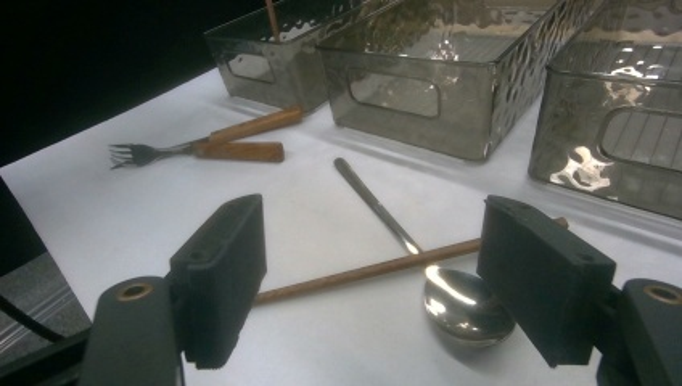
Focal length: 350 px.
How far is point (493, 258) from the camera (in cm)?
9.7
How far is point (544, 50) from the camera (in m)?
0.275
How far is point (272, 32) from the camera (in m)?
0.462
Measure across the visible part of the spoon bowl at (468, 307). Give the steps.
True span ~ 5.0 cm
Edges: (431, 266), (492, 345)
Span in the image = sqrt((492 - 431)**2 + (345 - 266)**2) = 100 px
